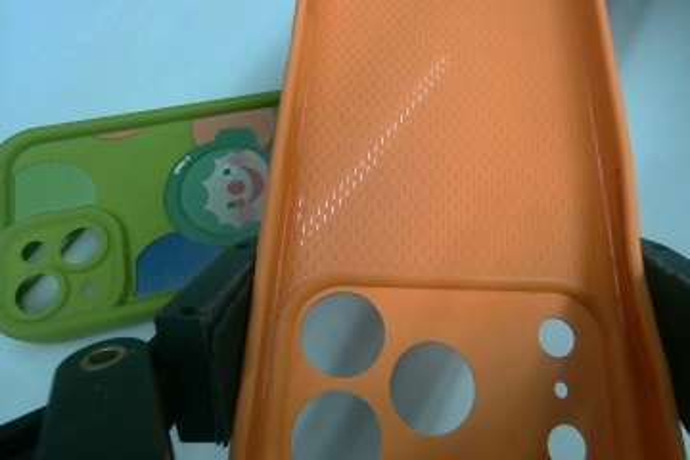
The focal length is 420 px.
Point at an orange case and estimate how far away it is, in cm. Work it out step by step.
Pixel: (453, 211)
Endpoints: (263, 229), (637, 229)
Size in pixels = 637 - 263 = 374 px
Actual size: about 6.9 cm
Depth = focal length * actual size / size in pixels = 420 * 6.9 / 374 = 7.7 cm
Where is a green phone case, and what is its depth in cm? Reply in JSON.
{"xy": [133, 188], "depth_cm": 14.3}
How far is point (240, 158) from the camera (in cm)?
15.0
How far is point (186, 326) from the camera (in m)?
0.06
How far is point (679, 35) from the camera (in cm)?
20.6
